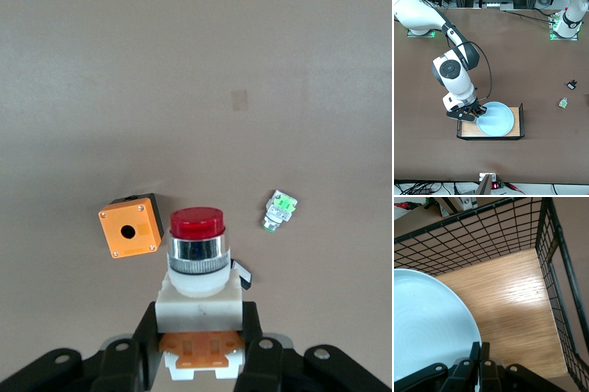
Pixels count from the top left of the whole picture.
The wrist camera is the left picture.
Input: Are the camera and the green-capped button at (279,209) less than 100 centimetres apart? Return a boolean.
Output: True
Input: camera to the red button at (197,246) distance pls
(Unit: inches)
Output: 5.0 inches.
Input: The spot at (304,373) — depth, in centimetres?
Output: 10.3 centimetres.
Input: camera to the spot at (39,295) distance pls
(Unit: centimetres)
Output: 59.5 centimetres.
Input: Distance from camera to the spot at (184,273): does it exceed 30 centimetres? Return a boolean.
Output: False
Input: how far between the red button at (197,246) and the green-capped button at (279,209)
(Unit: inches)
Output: 15.1 inches.
